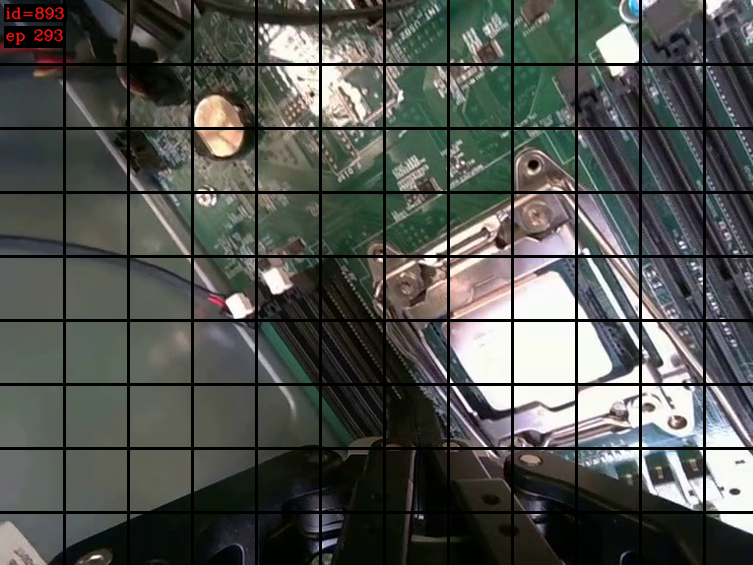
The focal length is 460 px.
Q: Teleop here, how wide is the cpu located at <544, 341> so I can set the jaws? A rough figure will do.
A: The estimated width of the cpu located at <544, 341> is 43mm.
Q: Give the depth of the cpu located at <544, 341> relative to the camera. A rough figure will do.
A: The cpu located at <544, 341> sits 145mm from the camera.
